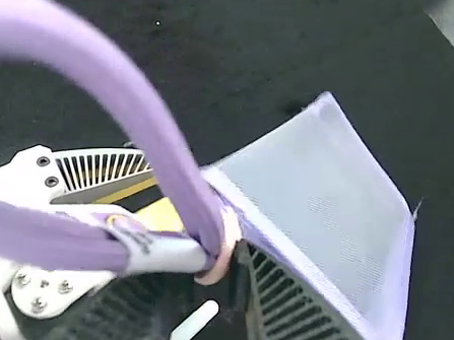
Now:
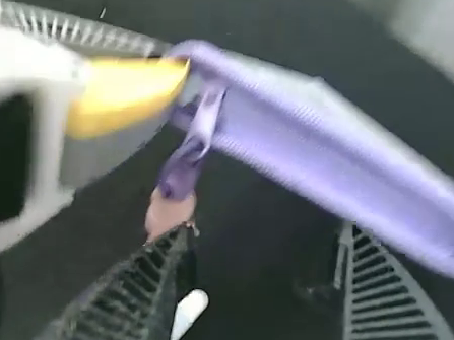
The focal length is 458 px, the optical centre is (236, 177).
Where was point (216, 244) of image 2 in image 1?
hidden
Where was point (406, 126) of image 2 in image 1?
[413, 122]
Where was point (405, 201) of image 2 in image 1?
[350, 269]
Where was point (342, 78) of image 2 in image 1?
[363, 67]
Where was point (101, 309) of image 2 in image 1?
on the gripper
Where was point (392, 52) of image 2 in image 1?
[422, 33]
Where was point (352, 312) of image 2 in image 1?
on the gripper
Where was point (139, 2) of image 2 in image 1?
out of view
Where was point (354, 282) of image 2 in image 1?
on the gripper
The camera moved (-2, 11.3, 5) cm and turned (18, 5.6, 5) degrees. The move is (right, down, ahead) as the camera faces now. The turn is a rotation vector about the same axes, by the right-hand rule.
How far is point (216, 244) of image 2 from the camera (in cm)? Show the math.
Same point in image 1: hidden, so can't triangulate
Estimated depth: about 27.3 cm
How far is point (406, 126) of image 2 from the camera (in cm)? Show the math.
Same point in image 1: (413, 122)
Lens distortion: small
With the camera's turn undone = (413, 122) rotated by (-18, -5.6, -5) degrees = (365, 254)
Parallax in y = 254 - 126 = 128 px
Pixels from centre = 254 - 177 = 77 px
Depth = (focal length * move down - pixels from centre * move ahead) / parallax = (458 * 11.3 - 77 * 5) / 128 = (5175.4 - 385) / 128 = 4790.4 / 128 = 37.4 cm
